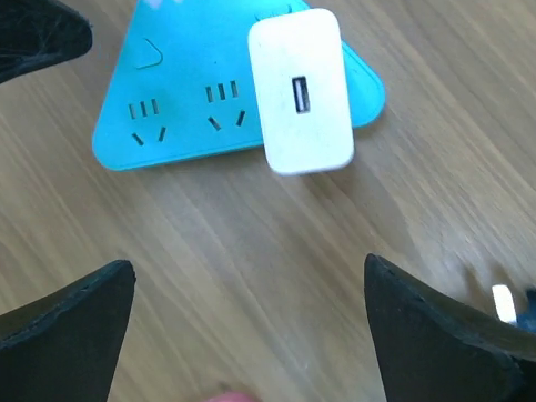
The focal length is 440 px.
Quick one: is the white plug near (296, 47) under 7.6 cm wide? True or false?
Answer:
true
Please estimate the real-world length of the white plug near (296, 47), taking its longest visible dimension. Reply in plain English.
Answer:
A ruler laid along the white plug near (296, 47) would read about 5.3 cm.
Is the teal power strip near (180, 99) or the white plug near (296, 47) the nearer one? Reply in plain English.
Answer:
Comparing the teal power strip near (180, 99) and the white plug near (296, 47), the smaller distance from the camera belongs to the white plug.
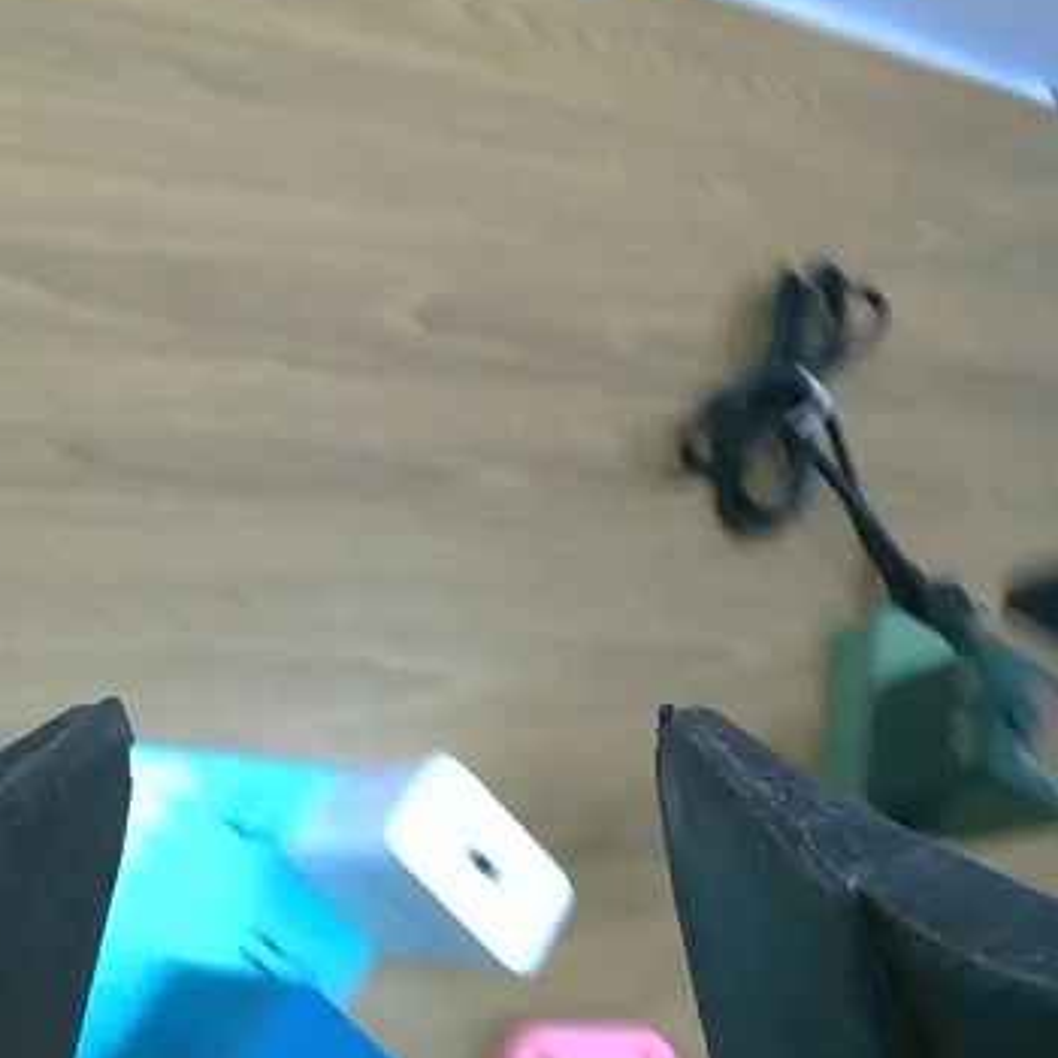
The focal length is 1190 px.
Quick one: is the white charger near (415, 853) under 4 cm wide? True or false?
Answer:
false
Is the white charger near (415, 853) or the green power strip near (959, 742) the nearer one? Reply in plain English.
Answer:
Comparing the white charger near (415, 853) and the green power strip near (959, 742), the smaller distance from the camera belongs to the white charger.
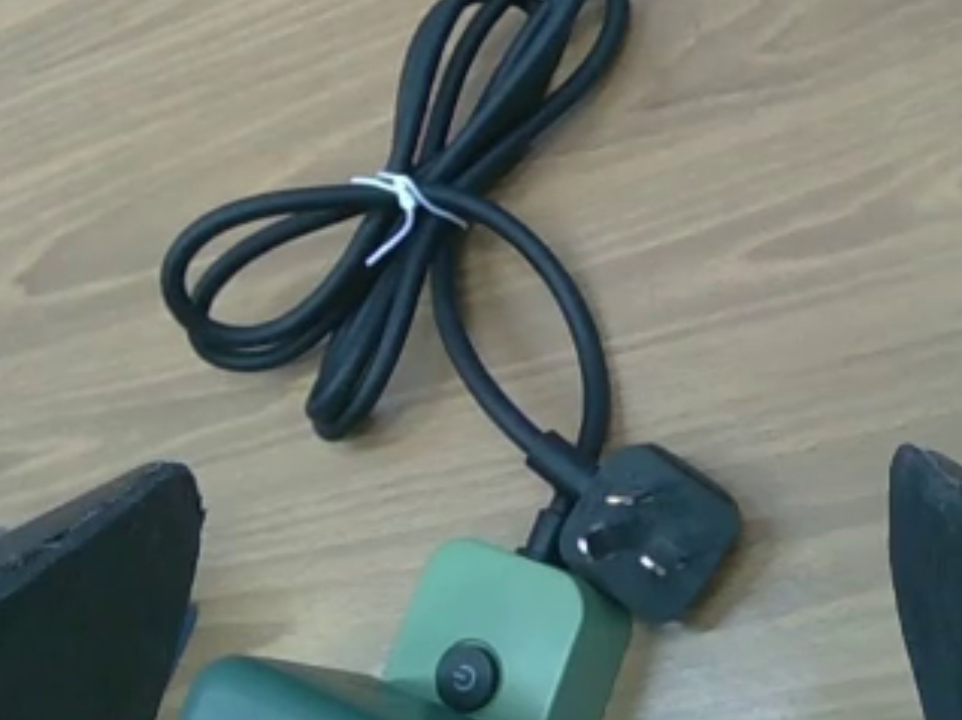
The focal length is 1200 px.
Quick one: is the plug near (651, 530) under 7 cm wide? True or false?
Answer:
true
